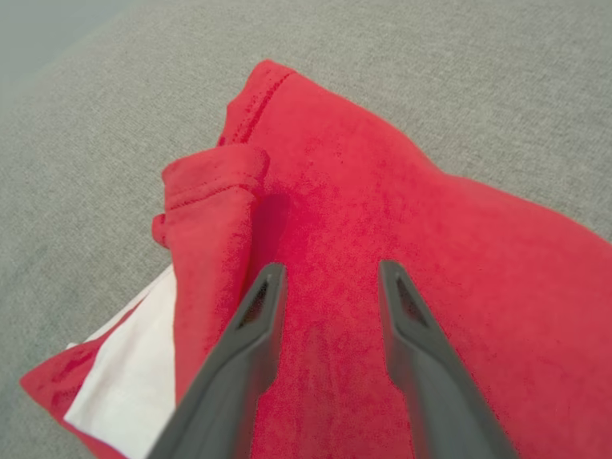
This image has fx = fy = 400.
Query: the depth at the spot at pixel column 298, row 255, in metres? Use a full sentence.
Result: The range from the camera to the spot at pixel column 298, row 255 is 0.148 m.
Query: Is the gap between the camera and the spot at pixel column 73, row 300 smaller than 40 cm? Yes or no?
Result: yes
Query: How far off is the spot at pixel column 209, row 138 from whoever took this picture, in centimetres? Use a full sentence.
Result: The distance between the lens and the spot at pixel column 209, row 138 is 23.9 cm.
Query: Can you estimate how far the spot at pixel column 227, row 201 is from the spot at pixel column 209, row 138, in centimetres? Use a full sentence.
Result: Going straight from the spot at pixel column 209, row 138 to the spot at pixel column 227, row 201 covers 10.8 cm.
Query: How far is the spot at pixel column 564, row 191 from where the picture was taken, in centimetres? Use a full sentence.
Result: In camera coordinates, the spot at pixel column 564, row 191 has a depth of 15.8 cm.
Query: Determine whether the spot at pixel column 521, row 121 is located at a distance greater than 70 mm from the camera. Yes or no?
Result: yes
